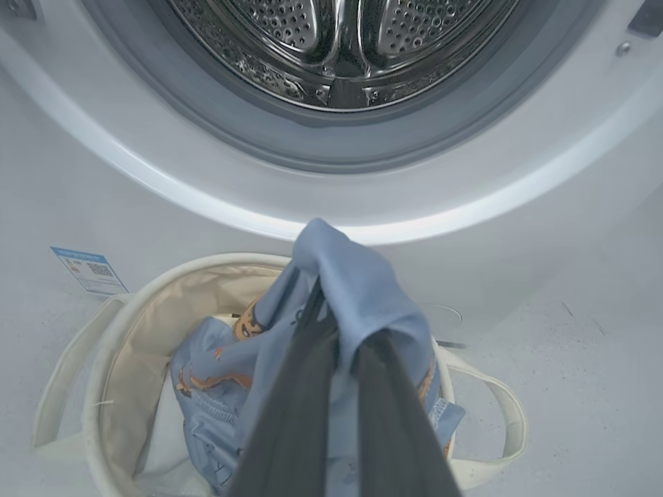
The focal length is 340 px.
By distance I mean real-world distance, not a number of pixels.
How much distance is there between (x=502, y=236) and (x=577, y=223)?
6.7cm

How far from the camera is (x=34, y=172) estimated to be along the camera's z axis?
30.9cm

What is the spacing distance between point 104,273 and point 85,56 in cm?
28.7

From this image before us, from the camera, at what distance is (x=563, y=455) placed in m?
0.468

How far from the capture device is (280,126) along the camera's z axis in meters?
0.299

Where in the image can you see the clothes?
[356,282]

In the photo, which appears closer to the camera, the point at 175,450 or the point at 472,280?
the point at 175,450

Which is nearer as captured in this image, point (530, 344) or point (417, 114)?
point (417, 114)

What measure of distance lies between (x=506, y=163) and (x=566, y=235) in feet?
0.349

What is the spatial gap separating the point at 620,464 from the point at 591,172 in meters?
0.499

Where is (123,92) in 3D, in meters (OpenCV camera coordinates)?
(-0.156, -0.117, 0.258)

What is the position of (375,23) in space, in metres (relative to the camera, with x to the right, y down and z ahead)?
(0.067, -0.343, 0.502)

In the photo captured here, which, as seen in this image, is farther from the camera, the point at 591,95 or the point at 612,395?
the point at 612,395

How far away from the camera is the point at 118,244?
385mm

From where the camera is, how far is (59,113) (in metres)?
0.262

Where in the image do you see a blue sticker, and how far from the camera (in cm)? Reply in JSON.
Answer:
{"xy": [88, 270], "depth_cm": 43.6}

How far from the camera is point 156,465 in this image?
0.297 m

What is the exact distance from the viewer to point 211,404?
304 mm

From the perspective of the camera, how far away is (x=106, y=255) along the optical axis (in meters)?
0.406
